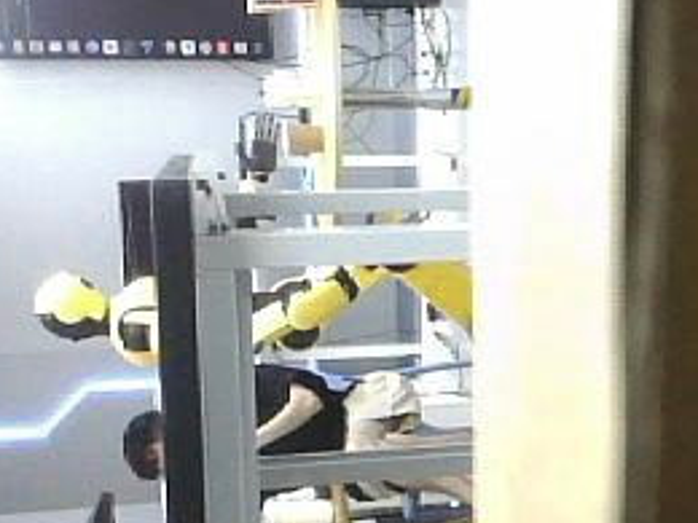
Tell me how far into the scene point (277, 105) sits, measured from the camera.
3.629 metres
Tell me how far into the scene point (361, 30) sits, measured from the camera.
5.027 metres
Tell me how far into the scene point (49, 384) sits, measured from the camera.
5.532 metres
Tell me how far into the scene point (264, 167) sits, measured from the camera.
3.596 metres
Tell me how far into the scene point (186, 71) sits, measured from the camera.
5.268 metres
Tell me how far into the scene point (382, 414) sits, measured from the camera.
3.782 metres
